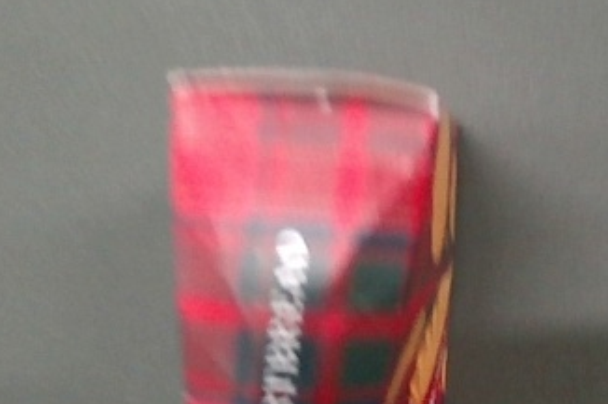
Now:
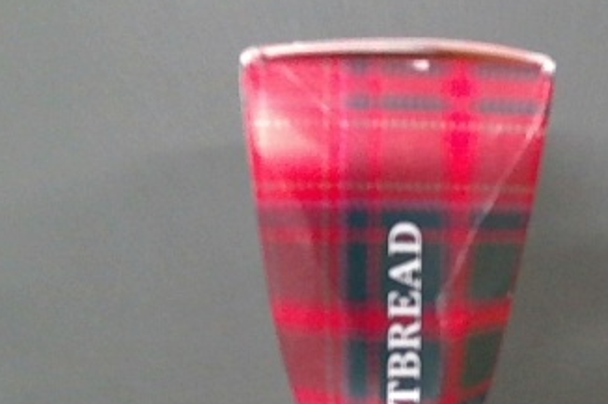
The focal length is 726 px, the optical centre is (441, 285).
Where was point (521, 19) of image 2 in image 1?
out of view
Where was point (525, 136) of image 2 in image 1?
moved
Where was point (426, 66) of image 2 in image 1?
moved
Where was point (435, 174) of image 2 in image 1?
moved
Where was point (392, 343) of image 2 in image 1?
moved
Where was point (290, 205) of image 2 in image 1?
moved
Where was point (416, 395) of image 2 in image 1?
moved
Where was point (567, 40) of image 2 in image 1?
out of view
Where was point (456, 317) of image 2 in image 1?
moved
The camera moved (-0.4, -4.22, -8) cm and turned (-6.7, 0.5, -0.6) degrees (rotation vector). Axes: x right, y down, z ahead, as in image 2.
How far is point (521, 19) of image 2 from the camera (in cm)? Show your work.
In image 1: out of view, so can't triangulate
Depth by eye: about 26.1 cm
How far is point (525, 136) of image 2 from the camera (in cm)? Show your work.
In image 1: it moved, so can't triangulate
Depth by eye: about 10.2 cm
